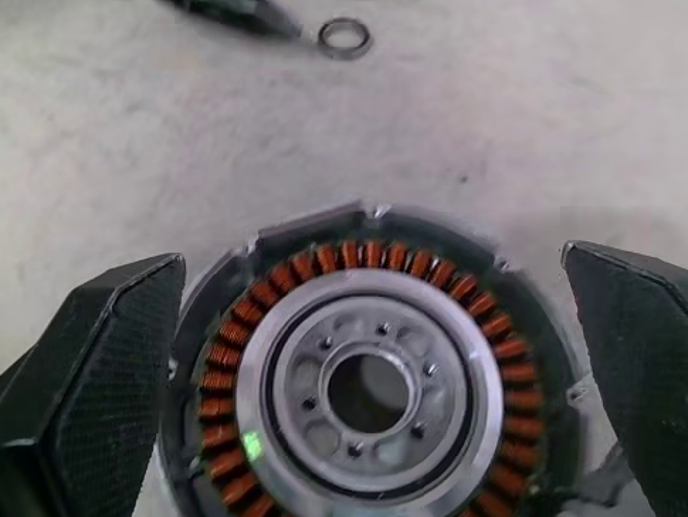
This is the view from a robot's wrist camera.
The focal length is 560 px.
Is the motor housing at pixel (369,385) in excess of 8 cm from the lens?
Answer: Yep.
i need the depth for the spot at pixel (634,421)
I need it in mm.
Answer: Its depth is about 81 mm.
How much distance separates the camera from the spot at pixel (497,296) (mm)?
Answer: About 141 mm from the camera.
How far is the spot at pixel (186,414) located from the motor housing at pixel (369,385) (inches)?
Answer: Around 1.6 in.
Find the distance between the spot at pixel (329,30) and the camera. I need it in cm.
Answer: 21.5 cm from the camera.
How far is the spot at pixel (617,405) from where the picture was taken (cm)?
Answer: The camera is 8.6 cm from the spot at pixel (617,405).
